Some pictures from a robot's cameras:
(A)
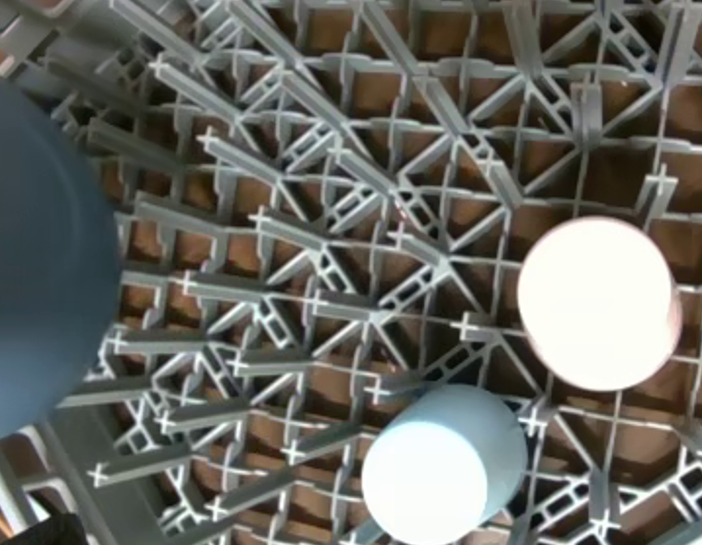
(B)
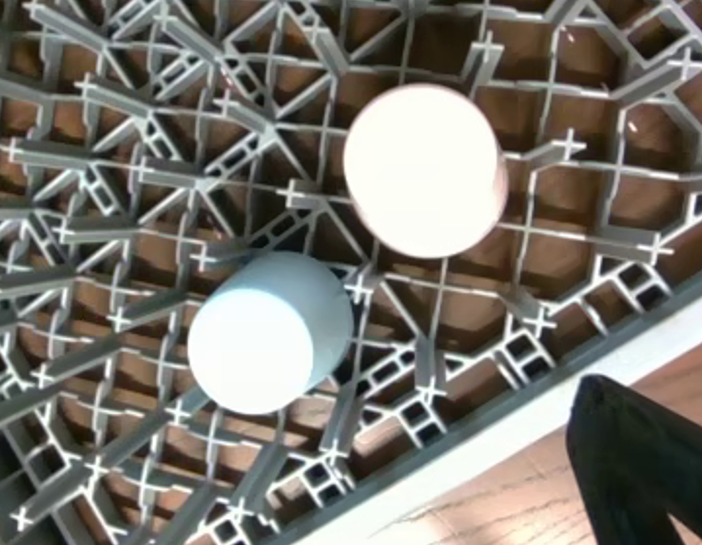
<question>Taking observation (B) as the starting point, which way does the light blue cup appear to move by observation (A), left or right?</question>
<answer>right</answer>
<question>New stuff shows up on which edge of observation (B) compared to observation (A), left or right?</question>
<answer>right</answer>
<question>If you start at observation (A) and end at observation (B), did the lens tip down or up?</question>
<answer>down</answer>
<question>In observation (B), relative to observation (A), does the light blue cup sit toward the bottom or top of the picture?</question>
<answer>top</answer>
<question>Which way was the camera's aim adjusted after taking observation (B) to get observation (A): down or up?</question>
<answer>up</answer>
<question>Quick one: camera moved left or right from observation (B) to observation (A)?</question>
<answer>left</answer>
